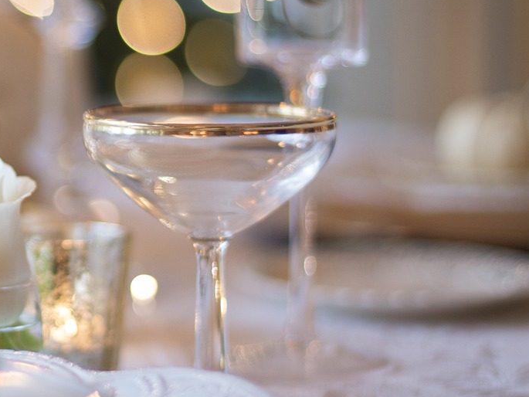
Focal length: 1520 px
Tell me if the mercury glass votive located at (81, 289) is beyond 50 cm from the camera. Return a boolean.
Answer:
True
Estimate how far from the lens the glass stem located at (302, 222) is. (in cm)
Answer:
Roughly 70.1 cm.
The coupe glass located at (210, 179) — depth (cm)?
Answer:
Roughly 53.7 cm.
